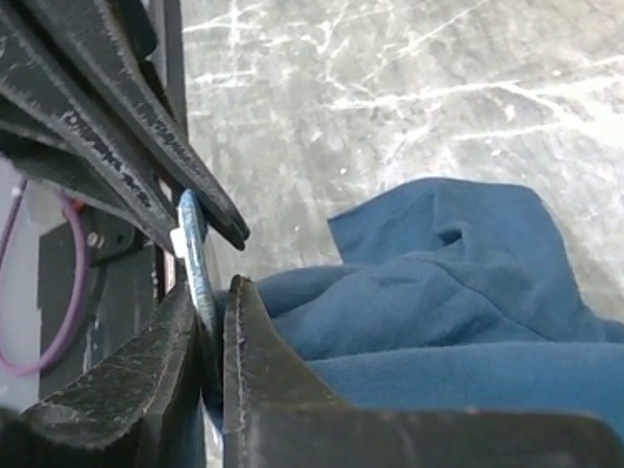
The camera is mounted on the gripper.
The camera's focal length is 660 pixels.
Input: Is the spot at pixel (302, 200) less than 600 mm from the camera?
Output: Yes.
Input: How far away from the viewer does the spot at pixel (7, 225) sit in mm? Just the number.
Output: 554
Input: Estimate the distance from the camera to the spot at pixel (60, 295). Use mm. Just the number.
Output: 491
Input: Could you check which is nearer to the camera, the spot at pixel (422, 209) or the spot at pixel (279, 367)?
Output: spot at pixel (279, 367)
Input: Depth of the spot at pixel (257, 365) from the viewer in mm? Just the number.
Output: 92
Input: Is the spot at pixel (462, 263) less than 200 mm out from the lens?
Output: No.
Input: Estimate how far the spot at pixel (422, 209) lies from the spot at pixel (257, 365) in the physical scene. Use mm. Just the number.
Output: 264
